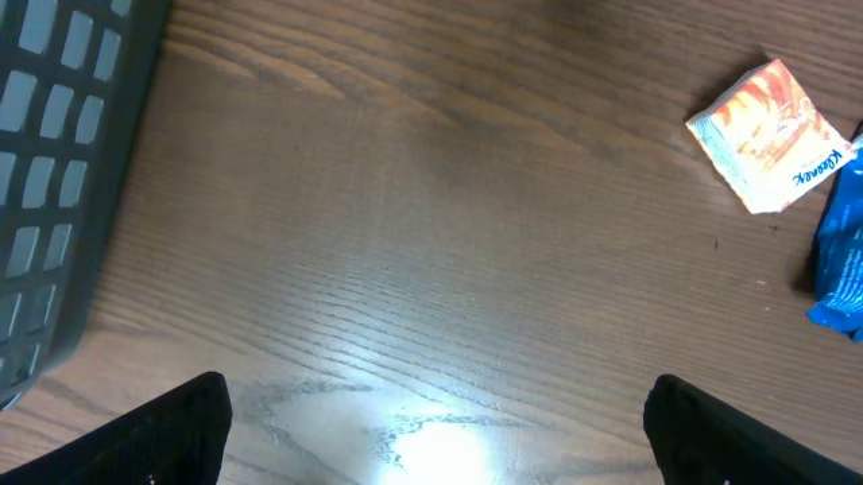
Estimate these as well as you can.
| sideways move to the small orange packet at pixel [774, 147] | right 0.20 meters |
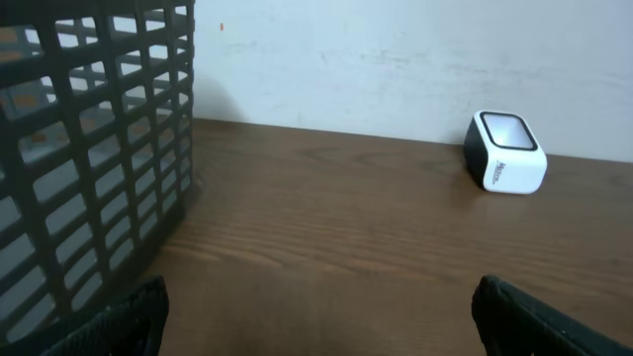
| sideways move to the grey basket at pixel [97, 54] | left 0.12 meters |
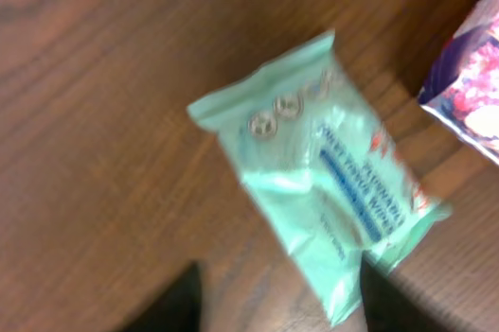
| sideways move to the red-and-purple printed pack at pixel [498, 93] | right 0.09 meters |
